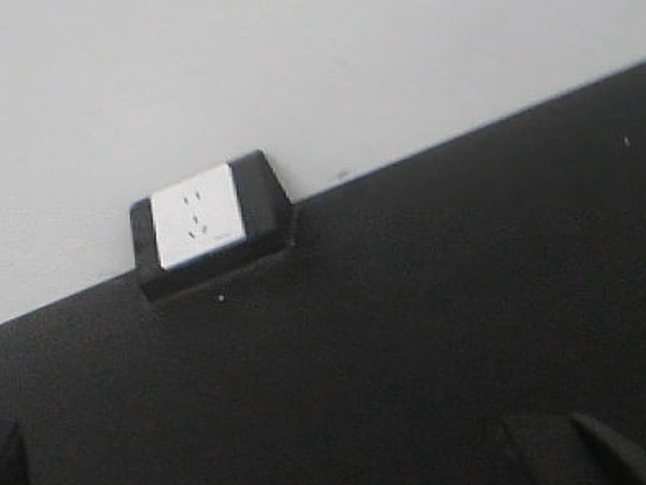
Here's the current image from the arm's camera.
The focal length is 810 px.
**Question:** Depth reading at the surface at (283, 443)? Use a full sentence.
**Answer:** Looking through the camera, the surface at (283, 443) is about 494 millimeters away.

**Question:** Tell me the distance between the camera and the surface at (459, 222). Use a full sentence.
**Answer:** The estimated depth of the surface at (459, 222) from the camera is 616 millimeters.

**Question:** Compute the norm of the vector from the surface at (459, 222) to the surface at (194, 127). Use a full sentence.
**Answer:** The distance of the surface at (459, 222) from the surface at (194, 127) is about 264 millimeters.

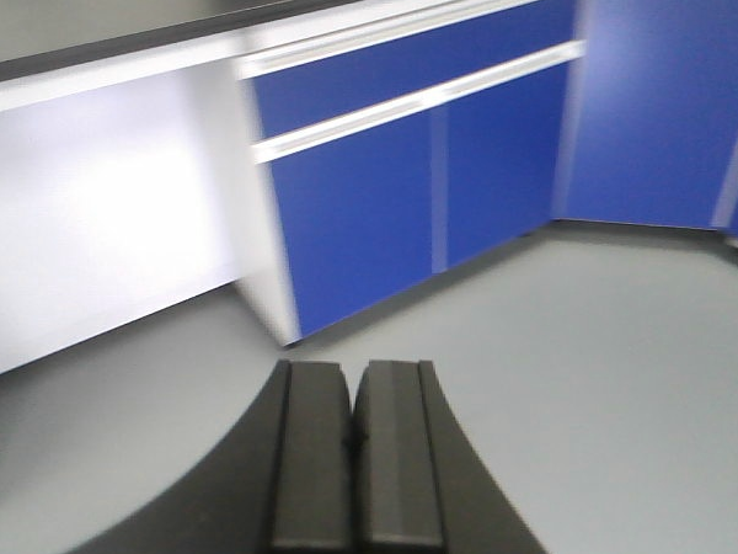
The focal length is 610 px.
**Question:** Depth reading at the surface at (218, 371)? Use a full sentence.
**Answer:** Looking through the camera, the surface at (218, 371) is about 1340 millimeters away.

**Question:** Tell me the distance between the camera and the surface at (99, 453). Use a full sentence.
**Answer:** The estimated depth of the surface at (99, 453) from the camera is 1192 millimeters.

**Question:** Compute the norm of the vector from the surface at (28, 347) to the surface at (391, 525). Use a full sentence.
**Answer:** The distance of the surface at (28, 347) from the surface at (391, 525) is about 1486 millimeters.

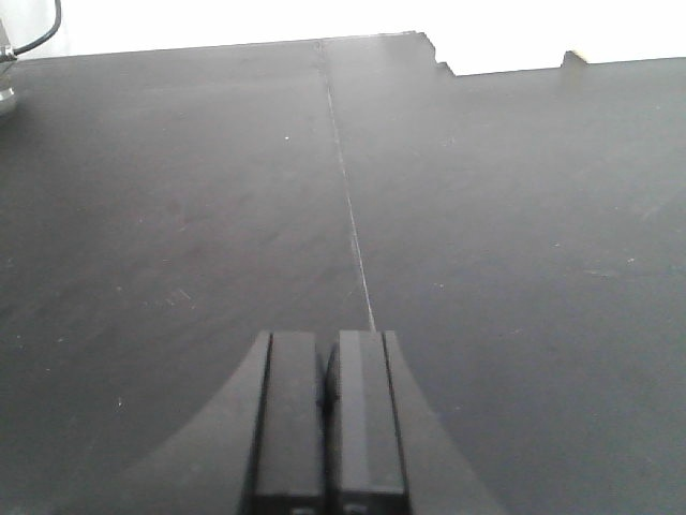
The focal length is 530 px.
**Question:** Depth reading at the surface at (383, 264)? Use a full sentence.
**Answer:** Looking through the camera, the surface at (383, 264) is about 350 millimeters away.

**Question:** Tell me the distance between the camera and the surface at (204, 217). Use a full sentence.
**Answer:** The estimated depth of the surface at (204, 217) from the camera is 412 millimeters.

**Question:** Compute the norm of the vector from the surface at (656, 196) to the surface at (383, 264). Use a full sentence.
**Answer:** The distance of the surface at (656, 196) from the surface at (383, 264) is about 221 millimeters.

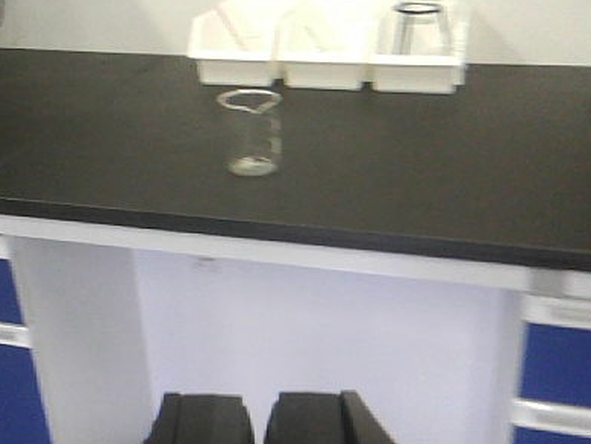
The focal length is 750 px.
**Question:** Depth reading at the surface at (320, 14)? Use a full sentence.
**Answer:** Looking through the camera, the surface at (320, 14) is about 1472 millimeters away.

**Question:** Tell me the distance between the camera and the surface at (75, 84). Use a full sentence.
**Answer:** The estimated depth of the surface at (75, 84) from the camera is 1386 millimeters.

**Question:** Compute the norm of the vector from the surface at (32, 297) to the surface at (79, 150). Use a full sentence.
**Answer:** The distance of the surface at (32, 297) from the surface at (79, 150) is about 221 millimeters.

